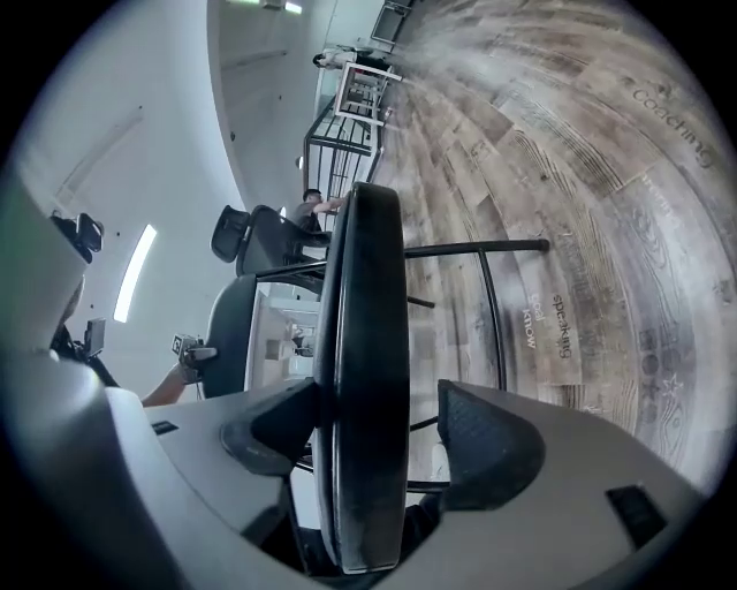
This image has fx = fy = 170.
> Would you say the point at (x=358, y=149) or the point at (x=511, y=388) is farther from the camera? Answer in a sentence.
Depth comparison of the point at (x=358, y=149) and the point at (x=511, y=388): the farther is the point at (x=358, y=149).
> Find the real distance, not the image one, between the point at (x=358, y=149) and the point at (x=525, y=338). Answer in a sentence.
In the real scene, the point at (x=358, y=149) and the point at (x=525, y=338) are separated by 273.1 centimeters, point to point.
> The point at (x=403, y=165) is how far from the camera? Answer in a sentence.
Seen from the camera, the point at (x=403, y=165) lies at a depth of 111.3 centimeters.
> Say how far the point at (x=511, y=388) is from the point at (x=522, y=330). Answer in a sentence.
A string stretched from the point at (x=511, y=388) to the point at (x=522, y=330) would measure 14.0 centimeters.
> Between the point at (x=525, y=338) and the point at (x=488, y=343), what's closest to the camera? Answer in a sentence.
In the depth comparison of the point at (x=525, y=338) and the point at (x=488, y=343), the closer one is the point at (x=525, y=338).
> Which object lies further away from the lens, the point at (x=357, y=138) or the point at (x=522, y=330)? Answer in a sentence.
Of the pair the point at (x=357, y=138) and the point at (x=522, y=330), the one farther out is the point at (x=357, y=138).
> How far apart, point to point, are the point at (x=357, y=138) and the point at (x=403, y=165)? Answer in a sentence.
The estimated distance from the point at (x=403, y=165) to the point at (x=357, y=138) is 199.6 centimeters.
